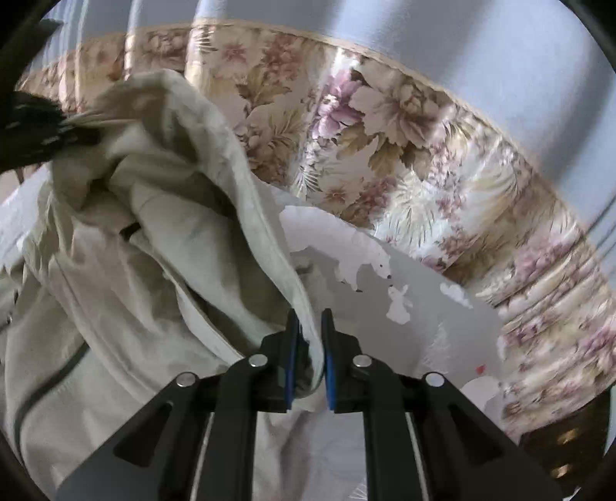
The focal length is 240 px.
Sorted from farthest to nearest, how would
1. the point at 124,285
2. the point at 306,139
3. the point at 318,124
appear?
the point at 306,139 > the point at 318,124 > the point at 124,285

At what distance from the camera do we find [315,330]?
94mm

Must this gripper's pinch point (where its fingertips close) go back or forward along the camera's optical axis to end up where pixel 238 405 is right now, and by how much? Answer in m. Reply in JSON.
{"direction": "back", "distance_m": 0.075}

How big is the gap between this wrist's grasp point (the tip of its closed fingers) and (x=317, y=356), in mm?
39

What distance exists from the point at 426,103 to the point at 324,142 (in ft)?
0.587

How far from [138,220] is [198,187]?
0.201ft

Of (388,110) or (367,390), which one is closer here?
(367,390)

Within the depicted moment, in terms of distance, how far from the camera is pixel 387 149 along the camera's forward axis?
13.82 inches

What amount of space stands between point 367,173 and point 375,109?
125 millimetres

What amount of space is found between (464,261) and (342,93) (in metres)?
0.436

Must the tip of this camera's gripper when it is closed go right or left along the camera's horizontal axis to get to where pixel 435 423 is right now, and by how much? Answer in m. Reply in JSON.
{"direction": "right", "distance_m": 0.033}

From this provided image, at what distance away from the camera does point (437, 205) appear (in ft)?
1.106

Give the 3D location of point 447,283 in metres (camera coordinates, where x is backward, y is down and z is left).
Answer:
(-0.347, 0.049, -0.234)

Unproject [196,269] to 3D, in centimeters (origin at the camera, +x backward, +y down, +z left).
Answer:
(-14.3, 1.0, 7.3)

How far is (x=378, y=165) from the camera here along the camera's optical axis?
376 mm

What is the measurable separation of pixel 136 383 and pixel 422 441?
0.178 meters

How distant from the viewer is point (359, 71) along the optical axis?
0.241m

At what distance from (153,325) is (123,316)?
30 millimetres

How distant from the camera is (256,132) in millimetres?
411

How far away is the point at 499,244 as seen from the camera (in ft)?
1.246

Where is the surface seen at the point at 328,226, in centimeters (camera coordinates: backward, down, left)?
(-34.2, -3.9, -2.9)

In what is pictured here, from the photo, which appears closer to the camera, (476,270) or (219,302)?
(219,302)

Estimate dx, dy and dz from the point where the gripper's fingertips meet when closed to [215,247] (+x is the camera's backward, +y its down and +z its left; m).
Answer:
(-0.019, -0.041, 0.063)

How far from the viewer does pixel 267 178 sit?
0.519m

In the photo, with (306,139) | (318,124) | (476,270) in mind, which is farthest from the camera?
(476,270)

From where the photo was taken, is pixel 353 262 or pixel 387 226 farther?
pixel 387 226

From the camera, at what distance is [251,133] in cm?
40.4
